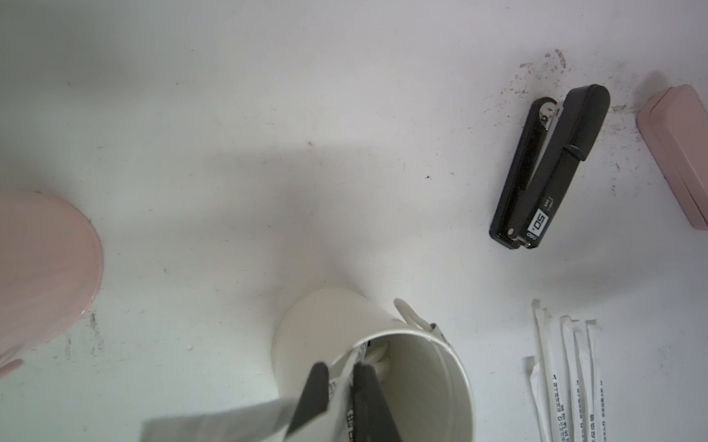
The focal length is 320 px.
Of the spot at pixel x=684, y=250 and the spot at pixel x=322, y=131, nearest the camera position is the spot at pixel x=322, y=131.
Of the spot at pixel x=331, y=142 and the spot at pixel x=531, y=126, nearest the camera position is the spot at pixel x=331, y=142.
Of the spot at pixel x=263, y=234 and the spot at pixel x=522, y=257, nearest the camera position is the spot at pixel x=263, y=234.
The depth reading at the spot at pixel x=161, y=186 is 227 millimeters.
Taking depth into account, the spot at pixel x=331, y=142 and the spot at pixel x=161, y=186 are 130 millimeters apart.
